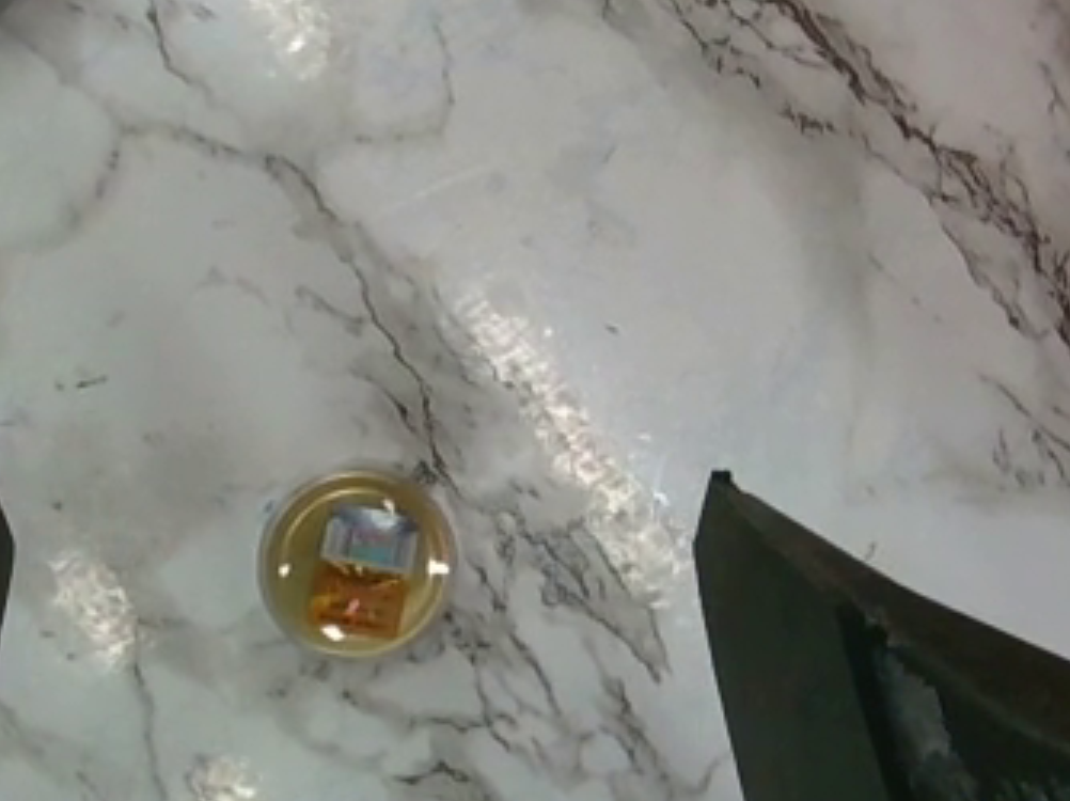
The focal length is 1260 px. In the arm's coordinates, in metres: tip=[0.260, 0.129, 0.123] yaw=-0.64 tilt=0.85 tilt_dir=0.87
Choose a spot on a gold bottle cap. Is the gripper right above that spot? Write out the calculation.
Gold bottle cap: pixel (360, 549)
Where the gripper would land: (327, 443)
Error right in the image: about 0.006 m
Error up in the image: about -0.020 m
Image right, in the arm's axes = (cos(yaw), sin(yaw)) = (cos(-0.64), sin(-0.64)) = (0.802, -0.597)
Image up, in the arm's axes = (-sin(yaw), cos(yaw)) = (0.597, 0.802)
Move = error right * image right + error up * image up = 0.006 * (0.802, -0.597) + (-0.020) * (0.597, 0.802) = (-0.007, -0.020) m
New position = tip + move = (0.260, 0.129) + (-0.007, -0.020) = (0.253, 0.109) m
Distance to move = sqrt((-0.007)^2 + (-0.020)^2) = 0.021 m
Lined up (within 0.02 m)? 0.021 >= 0.02, so no
